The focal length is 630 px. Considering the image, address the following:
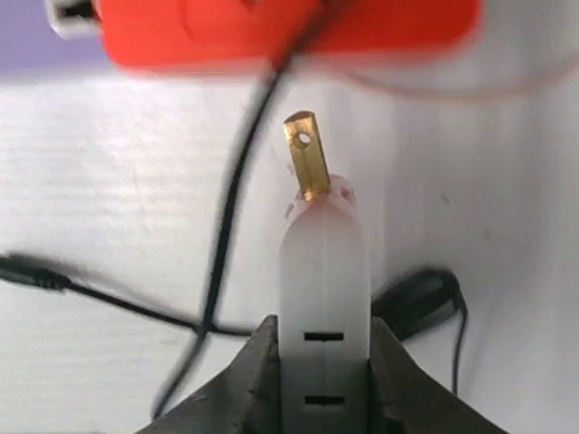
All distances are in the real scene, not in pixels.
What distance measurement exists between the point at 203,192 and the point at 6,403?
0.350ft

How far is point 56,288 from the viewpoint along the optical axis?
0.207 metres

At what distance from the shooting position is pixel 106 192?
0.675 feet

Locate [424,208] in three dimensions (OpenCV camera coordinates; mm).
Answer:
(41, -2, 192)

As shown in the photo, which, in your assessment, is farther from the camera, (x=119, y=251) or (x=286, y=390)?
(x=119, y=251)

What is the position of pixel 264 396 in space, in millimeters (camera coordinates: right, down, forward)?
(-4, 30, 103)

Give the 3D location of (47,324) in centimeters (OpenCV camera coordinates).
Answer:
(-8.2, 3.7, 21.8)

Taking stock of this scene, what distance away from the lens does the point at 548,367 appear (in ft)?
0.647

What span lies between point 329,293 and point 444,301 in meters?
0.083

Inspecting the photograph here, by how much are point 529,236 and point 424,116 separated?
0.161 feet

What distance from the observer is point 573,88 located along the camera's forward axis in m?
0.179

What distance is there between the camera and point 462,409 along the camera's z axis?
87 millimetres

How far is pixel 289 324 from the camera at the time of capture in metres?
0.122

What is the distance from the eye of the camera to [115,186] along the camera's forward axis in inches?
8.06

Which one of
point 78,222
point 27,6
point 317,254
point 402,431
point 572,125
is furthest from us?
point 78,222

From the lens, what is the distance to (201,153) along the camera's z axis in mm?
198

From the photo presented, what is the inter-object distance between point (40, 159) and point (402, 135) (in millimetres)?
114

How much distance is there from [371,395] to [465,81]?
10.7cm

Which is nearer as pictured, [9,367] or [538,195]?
[538,195]

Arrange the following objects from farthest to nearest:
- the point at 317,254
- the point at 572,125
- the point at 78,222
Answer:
the point at 78,222 > the point at 572,125 > the point at 317,254

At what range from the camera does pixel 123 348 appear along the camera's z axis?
0.215 metres

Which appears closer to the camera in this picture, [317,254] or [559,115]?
[317,254]

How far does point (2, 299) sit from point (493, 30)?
0.587 ft
